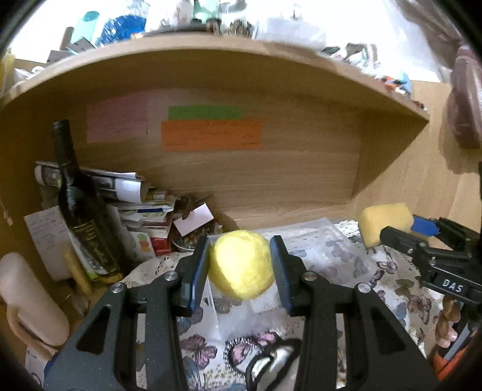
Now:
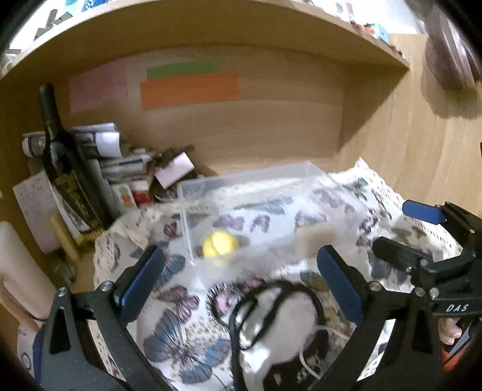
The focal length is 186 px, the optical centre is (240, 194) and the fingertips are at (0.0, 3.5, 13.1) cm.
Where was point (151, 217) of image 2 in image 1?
[169, 266]
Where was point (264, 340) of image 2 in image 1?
[277, 389]
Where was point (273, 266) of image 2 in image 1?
[286, 321]
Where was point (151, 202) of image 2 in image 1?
[169, 249]
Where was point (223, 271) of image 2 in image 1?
[239, 323]
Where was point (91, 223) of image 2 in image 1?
[109, 268]
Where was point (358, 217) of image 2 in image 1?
[366, 271]
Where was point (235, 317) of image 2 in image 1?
[252, 368]
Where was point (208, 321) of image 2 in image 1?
[225, 368]
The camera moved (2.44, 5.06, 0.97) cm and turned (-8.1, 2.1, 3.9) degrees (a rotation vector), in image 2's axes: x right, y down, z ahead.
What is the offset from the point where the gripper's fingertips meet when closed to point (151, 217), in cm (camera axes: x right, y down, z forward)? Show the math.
Same point in image 1: (169, 266)
Lens distortion: too large to triangulate
Depth ≈ 27.3 cm
Right of the camera ≈ -14.5 cm
Down from the camera ≈ 3.7 cm
Offset = (right, down, depth) - fingertips = (-14.5, 3.7, 27.3) - (0.0, 3.5, 13.1) = (-14.5, 0.2, 14.2) cm
Between the fingers? no
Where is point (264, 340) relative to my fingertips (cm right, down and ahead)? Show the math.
Same point in image 1: (277, 389)
Lens distortion: too large to triangulate
Depth ≈ 11.2 cm
Right of the camera ≈ 1.9 cm
Down from the camera ≈ 11.6 cm
Offset = (right, down, depth) - fingertips = (1.9, 11.6, 11.2) - (0.0, 3.5, 13.1) = (1.9, 8.1, -1.9) cm
Between the fingers? no
